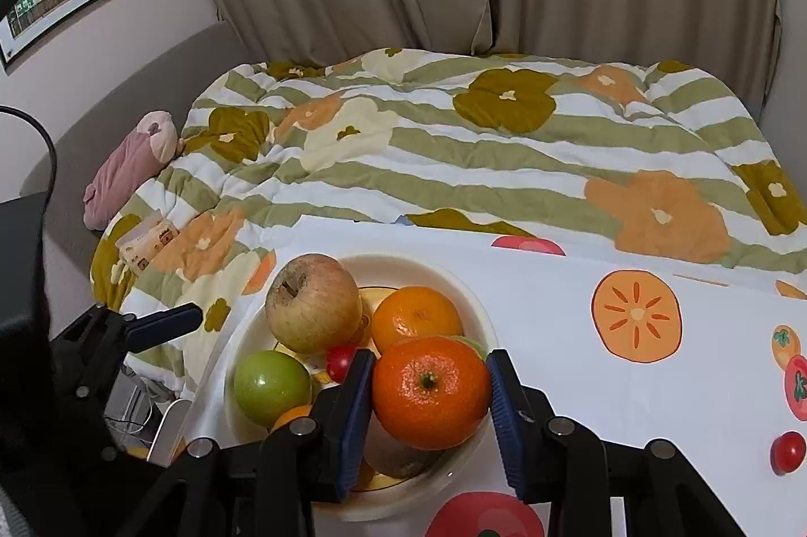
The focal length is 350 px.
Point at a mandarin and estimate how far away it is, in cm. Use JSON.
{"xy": [431, 392], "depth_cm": 9.6}
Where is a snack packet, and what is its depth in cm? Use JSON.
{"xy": [145, 244], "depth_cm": 60.4}
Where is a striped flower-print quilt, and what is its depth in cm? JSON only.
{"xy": [513, 155], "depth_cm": 65.4}
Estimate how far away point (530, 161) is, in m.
0.634
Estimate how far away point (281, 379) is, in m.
0.203
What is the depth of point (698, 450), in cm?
16.4
